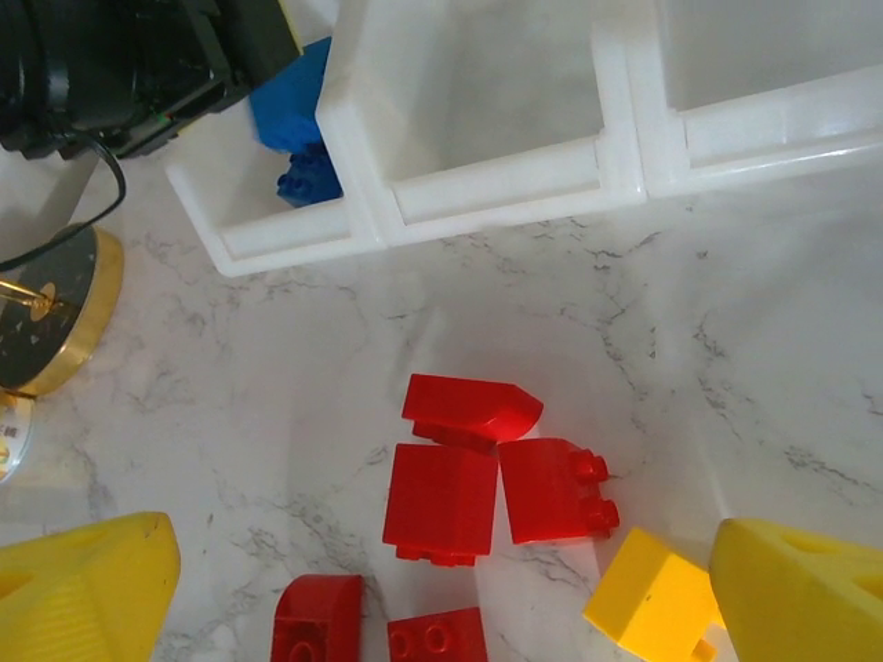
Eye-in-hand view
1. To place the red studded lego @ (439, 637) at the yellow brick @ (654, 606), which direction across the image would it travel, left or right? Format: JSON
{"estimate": "right"}
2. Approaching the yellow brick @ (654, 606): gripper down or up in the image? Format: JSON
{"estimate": "down"}
